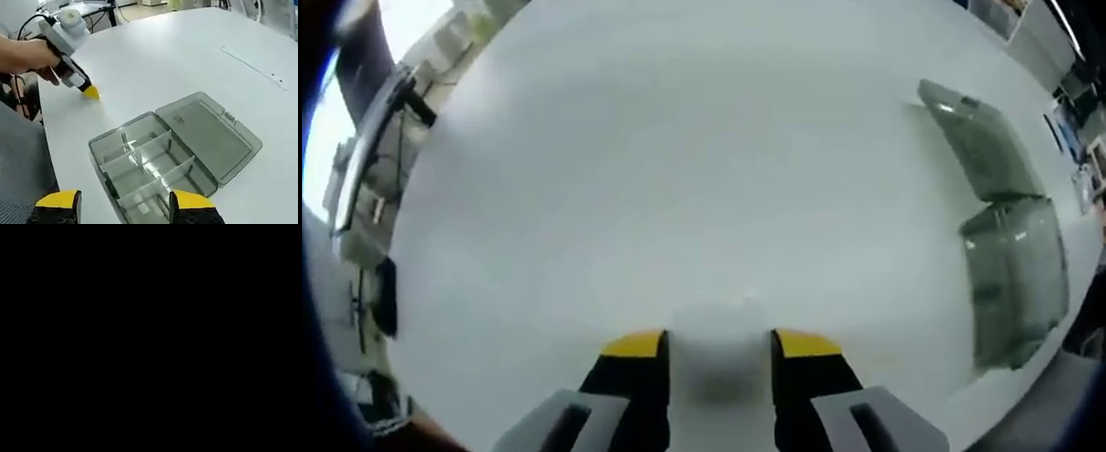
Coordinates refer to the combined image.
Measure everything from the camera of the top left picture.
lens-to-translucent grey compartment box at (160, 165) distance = 10.5 inches
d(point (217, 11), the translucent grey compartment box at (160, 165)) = 43.2 inches
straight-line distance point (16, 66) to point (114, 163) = 9.5 inches
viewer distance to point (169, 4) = 145.8 inches
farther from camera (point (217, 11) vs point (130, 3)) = Point (130, 3)
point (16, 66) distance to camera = 9.2 inches
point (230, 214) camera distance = 7.9 inches
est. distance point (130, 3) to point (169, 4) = 46.4 inches
